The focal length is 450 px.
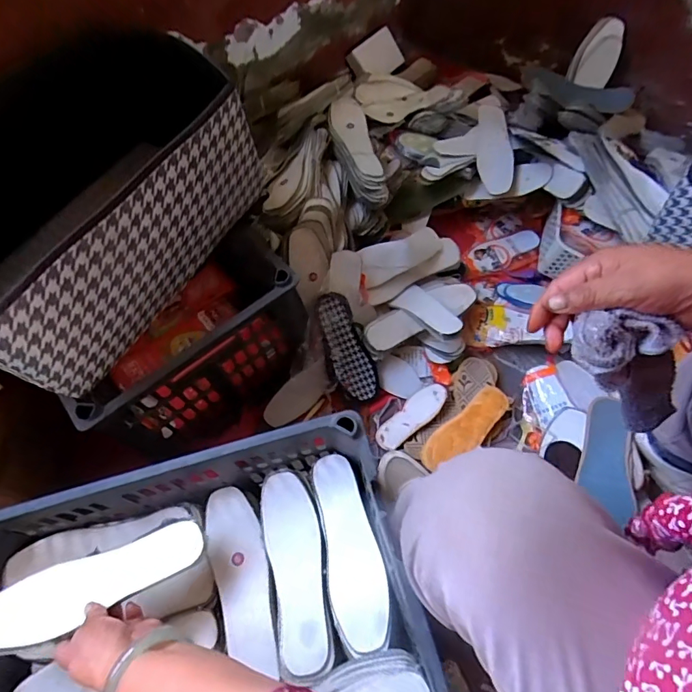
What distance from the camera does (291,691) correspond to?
296 mm

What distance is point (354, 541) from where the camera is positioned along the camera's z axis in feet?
1.823

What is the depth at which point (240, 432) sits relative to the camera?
0.789 metres

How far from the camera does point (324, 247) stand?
77.3 centimetres

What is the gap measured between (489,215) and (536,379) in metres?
0.427

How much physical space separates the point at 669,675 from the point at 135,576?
480mm

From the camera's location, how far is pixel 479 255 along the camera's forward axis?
973 millimetres

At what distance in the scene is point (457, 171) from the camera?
90.2 centimetres

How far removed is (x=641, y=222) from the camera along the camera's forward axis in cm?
79.5

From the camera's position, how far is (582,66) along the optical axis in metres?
1.009

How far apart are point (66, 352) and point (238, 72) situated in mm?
818

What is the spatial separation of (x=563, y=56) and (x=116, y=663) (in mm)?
1381

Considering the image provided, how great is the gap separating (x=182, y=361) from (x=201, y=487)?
0.170m

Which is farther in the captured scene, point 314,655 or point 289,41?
point 289,41

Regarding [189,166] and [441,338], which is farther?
[441,338]

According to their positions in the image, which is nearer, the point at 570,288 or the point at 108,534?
the point at 570,288

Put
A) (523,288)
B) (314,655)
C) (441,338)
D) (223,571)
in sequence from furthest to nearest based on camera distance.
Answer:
(523,288) → (441,338) → (223,571) → (314,655)

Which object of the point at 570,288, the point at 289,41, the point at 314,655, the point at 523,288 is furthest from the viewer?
the point at 289,41

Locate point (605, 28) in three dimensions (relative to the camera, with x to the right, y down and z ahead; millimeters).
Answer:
(551, -675, 957)

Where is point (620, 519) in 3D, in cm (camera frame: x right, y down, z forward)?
(43.5, 27.4, 71.2)

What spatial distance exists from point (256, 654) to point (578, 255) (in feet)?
2.645

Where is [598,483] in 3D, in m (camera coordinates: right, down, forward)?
(0.414, 0.225, 0.737)

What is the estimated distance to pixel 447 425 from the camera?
0.776 metres
